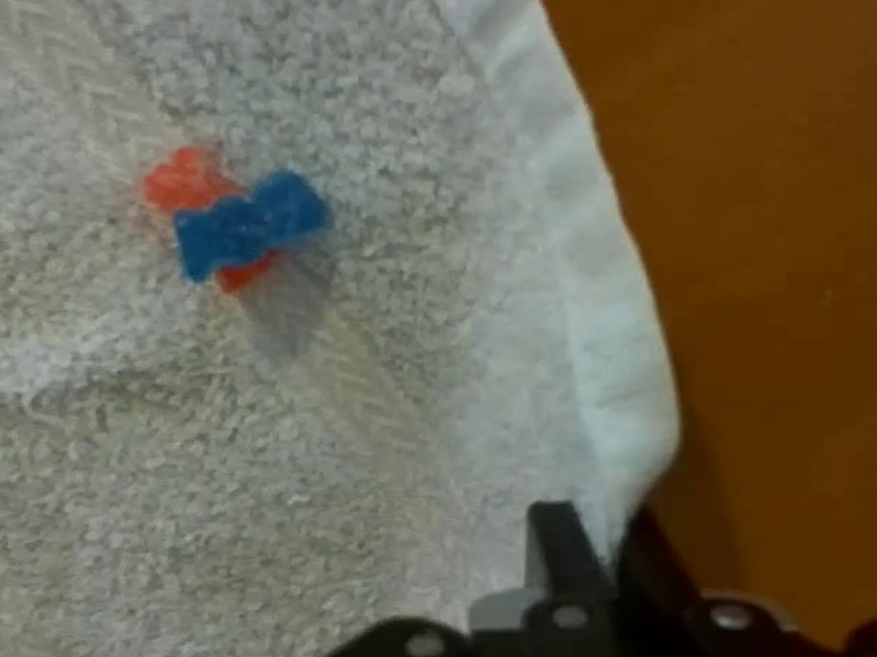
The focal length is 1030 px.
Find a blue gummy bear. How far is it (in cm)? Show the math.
Pixel: (255, 224)
Edge pixels: (179, 252), (317, 195)
Size in pixels = √((317 - 179)² + (252 - 195)²) = 149 px
Real size ≈ 2.7 cm
Depth = focal length × real size / size in pixels = 1030 × 2.7 / 149 = 18.7 cm
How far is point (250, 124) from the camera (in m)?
0.18
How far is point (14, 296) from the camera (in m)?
0.20
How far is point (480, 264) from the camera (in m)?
0.19
